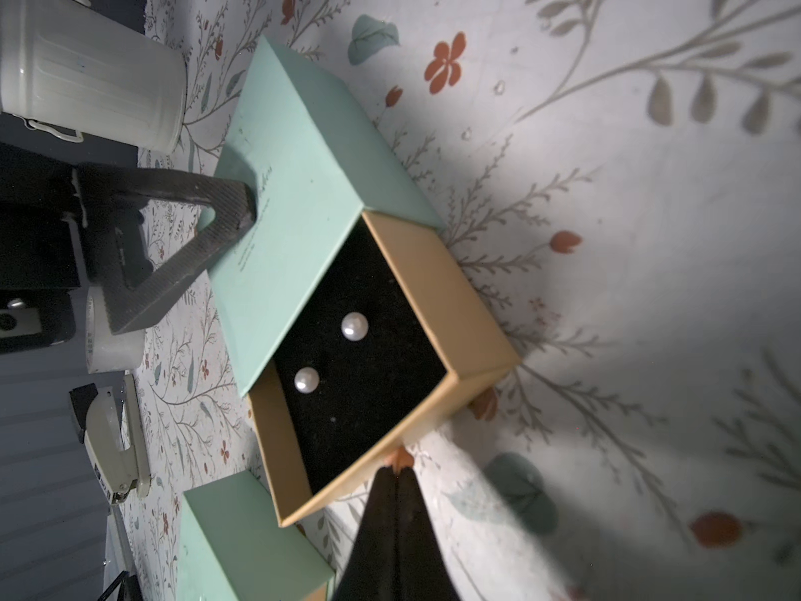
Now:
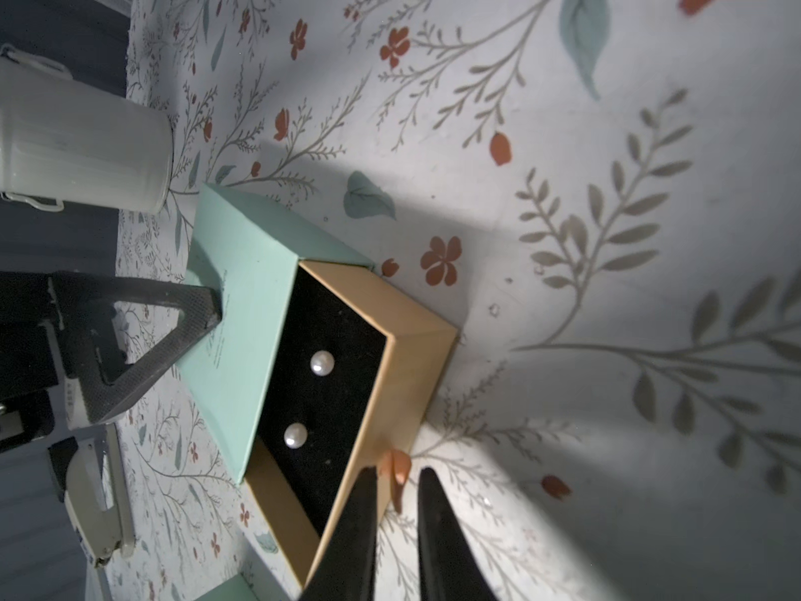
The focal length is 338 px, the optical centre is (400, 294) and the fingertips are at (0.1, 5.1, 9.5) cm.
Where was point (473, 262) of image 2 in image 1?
[478, 49]
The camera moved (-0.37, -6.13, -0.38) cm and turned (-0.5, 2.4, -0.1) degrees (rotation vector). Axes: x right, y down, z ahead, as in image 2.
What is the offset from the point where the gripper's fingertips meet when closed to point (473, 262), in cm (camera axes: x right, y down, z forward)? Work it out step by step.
Same point in image 1: (478, 49)
Lens distortion: small
With the camera's turn undone = (478, 49) rotated by (0.5, -2.4, 0.1) degrees = (464, 47)
Shift in y = 47 - 262 = -215 px
Pixels from centre = 47 - 294 = -247 px
Depth = (focal length · move down - pixels from centre · move ahead) / shift = (338 · (-6.13) - (-247) · (-0.38)) / (-215) = (-2071.94 - 93.86) / (-215) = -2165.8 / (-215) = 10.1 cm
Right of the camera = (x - centre x) · depth / focal length = (473 - 400) · 10.1 / 338 = 2.2 cm
Down from the camera = (y - centre y) · depth / focal length = (262 - 294) · 10.1 / 338 = -1.0 cm
From the fingertips = (right, down, depth) - fingertips = (2.2, -1.0, 10.1) - (0.1, 5.1, 9.5) = (2.1, -6.1, 0.6) cm
Is that point where the fingertips would close? no
